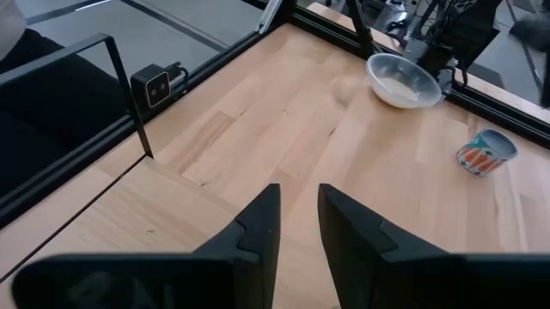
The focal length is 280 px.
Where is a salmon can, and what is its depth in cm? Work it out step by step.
Location: (490, 150)
Edge pixels: (468, 170), (505, 136)
Apparent size = √((505 − 468)² + (170 − 136)²) = 50 px
Physical size ≈ 8.2 cm
Depth = focal length × physical size / apparent size = 280 × 8.2 / 50 = 45.9 cm
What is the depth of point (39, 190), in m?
0.299
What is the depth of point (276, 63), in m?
0.565
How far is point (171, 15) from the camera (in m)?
2.091
